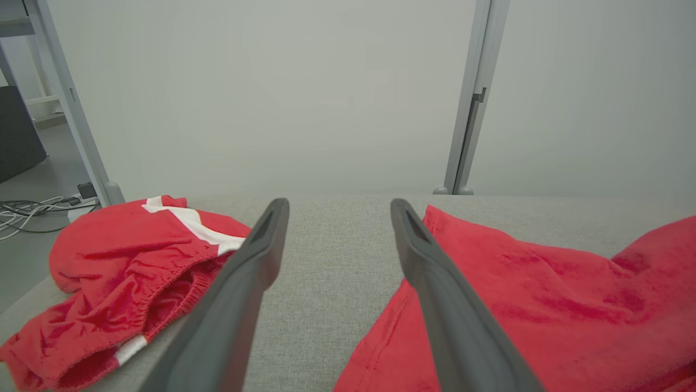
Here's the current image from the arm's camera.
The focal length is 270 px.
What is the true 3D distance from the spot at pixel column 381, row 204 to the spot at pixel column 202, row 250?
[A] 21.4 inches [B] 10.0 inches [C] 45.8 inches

[B]

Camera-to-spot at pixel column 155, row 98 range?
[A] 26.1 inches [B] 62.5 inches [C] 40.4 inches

[A]

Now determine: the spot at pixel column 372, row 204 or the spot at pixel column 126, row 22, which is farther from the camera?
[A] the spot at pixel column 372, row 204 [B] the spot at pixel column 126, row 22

[B]

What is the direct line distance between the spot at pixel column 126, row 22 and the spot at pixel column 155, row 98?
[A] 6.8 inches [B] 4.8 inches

[A]

